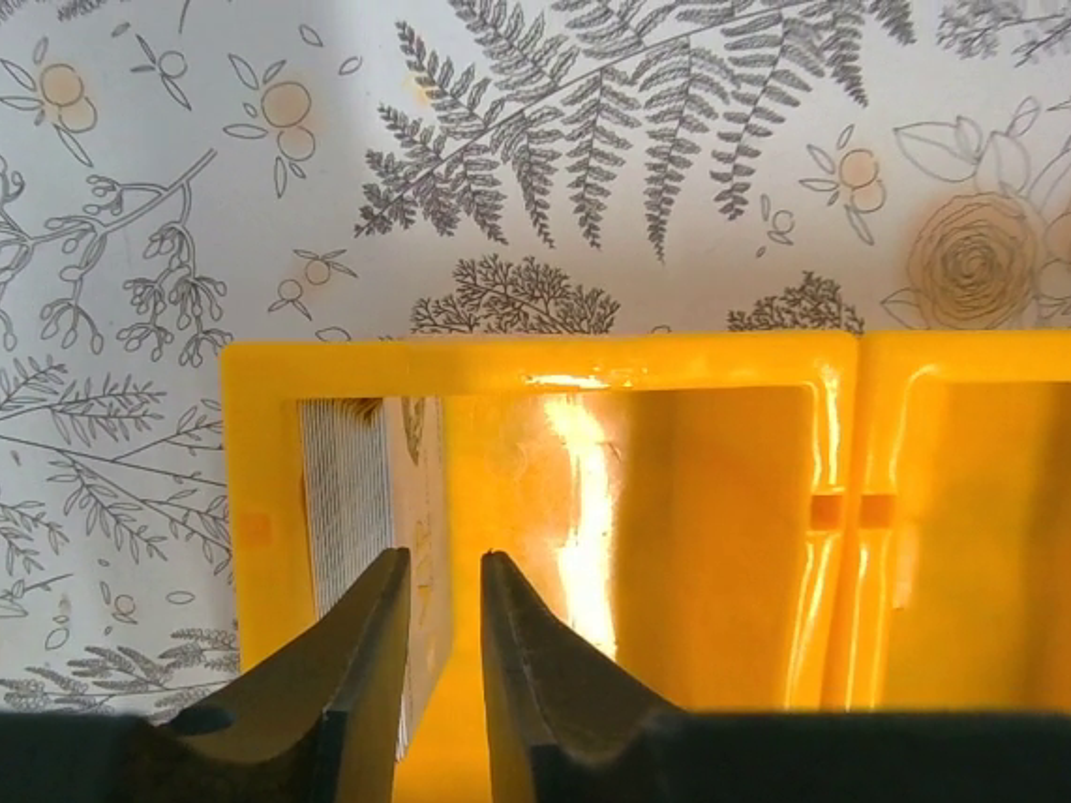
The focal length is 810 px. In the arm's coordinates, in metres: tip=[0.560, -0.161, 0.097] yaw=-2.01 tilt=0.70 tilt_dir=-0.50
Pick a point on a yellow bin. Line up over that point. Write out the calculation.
Yellow bin: at (1047, 576)
Where the gripper would land: (436, 481)
Gap right in the picture ≈ 0.189 m
Gap up in the picture ≈ -0.034 m
Picture right, in the arm's axes = (cos(yaw), sin(yaw)) = (cos(-2.01), sin(-2.01)) = (-0.425, -0.905)
Picture up, in the arm's axes = (-sin(yaw), cos(yaw)) = (0.905, -0.425)
Move = gap right * picture right + gap up * picture up = 0.189 * (-0.425, -0.905) + (-0.034) * (0.905, -0.425) = (-0.111, -0.157) m
Goal = tip + move = (0.560, -0.161) + (-0.111, -0.157) = (0.449, -0.318) m
Distance to move = sqrt((-0.111)^2 + (-0.157)^2) = 0.192 m
Already lined up (within 0.02 m)? 0.192 >= 0.02, so no
